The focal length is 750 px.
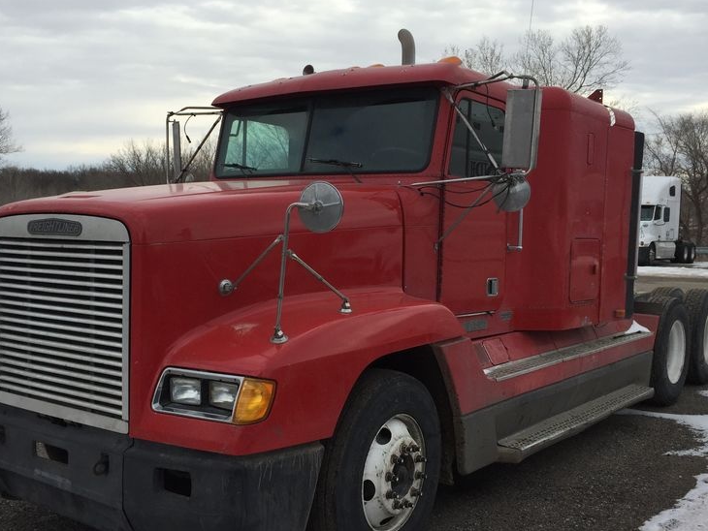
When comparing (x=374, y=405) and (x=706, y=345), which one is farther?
(x=706, y=345)

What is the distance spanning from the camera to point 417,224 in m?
4.11

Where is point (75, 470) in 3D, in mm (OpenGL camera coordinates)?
(-1128, -830, -3002)

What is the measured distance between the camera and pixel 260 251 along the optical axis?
3.31m

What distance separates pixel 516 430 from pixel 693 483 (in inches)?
46.7

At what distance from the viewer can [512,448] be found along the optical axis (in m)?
4.05

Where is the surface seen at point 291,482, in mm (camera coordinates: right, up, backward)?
(-239, -829, -2848)

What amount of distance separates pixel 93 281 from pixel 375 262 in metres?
1.41

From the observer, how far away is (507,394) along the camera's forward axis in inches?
165

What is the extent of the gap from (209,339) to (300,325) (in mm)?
372

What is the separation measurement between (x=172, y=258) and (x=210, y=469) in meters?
0.85

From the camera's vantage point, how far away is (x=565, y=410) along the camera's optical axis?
495cm

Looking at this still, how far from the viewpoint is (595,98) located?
5.95 meters

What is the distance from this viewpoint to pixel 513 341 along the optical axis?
489cm

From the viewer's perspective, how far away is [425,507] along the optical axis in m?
3.52

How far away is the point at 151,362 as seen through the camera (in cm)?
292

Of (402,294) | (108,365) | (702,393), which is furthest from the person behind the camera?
(702,393)

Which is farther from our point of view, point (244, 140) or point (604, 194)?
point (604, 194)

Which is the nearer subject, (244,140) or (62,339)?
(62,339)

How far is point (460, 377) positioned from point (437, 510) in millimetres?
847

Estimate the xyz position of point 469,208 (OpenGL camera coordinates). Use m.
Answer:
(0.65, 0.32, -4.26)

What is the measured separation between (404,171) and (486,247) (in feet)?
2.63

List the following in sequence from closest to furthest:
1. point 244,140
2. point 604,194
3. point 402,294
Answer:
point 402,294 → point 244,140 → point 604,194
